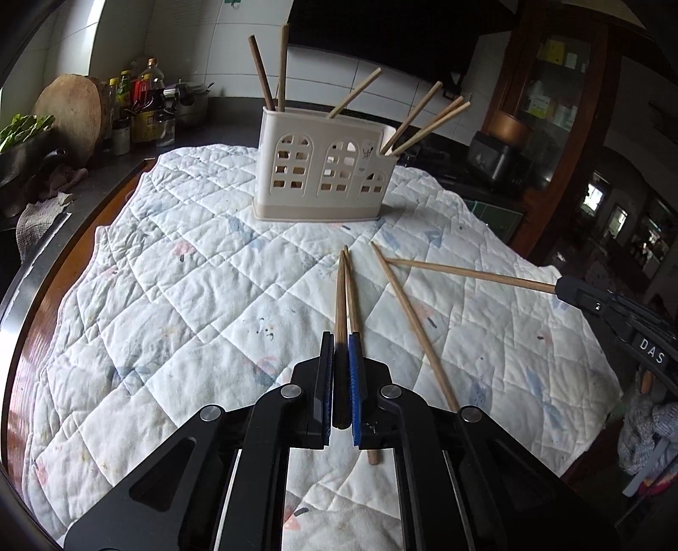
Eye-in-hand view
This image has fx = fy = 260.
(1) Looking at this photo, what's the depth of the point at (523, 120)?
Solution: The point at (523, 120) sits about 101.9 cm away.
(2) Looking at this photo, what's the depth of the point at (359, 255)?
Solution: The point at (359, 255) sits about 31.6 cm away.
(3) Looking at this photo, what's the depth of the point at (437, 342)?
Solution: The point at (437, 342) sits about 23.7 cm away.
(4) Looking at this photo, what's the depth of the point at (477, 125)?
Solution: The point at (477, 125) sits about 122.9 cm away.
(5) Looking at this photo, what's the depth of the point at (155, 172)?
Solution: The point at (155, 172) sits about 36.8 cm away.
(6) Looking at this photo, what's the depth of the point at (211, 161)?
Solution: The point at (211, 161) sits about 47.3 cm away.
